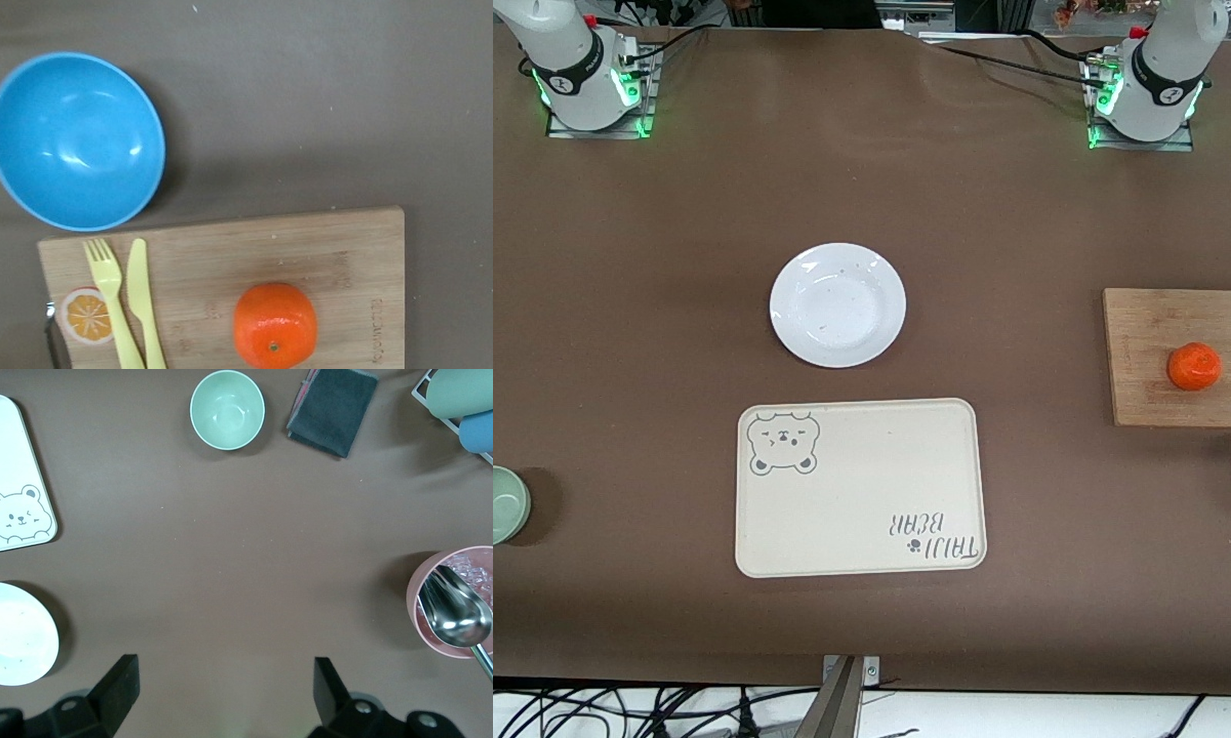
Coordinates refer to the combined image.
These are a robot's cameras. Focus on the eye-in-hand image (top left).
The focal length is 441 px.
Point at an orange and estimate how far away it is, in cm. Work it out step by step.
Location: (273, 327)
Edge pixels: (233, 328), (317, 328)
Apparent size = 317 - 233 = 84 px
Actual size: about 7.1 cm
Depth = focal length * actual size / apparent size = 441 * 7.1 / 84 = 37.3 cm
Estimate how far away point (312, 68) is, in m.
0.365
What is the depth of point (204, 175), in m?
0.391
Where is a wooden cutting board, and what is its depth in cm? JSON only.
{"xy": [339, 262], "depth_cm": 39.6}
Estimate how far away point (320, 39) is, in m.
0.359
